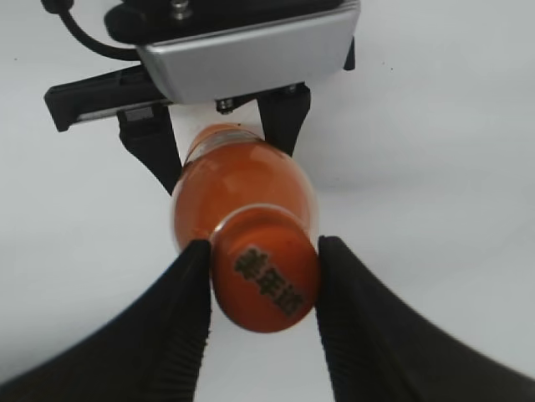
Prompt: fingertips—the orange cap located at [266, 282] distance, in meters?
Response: 0.012 meters

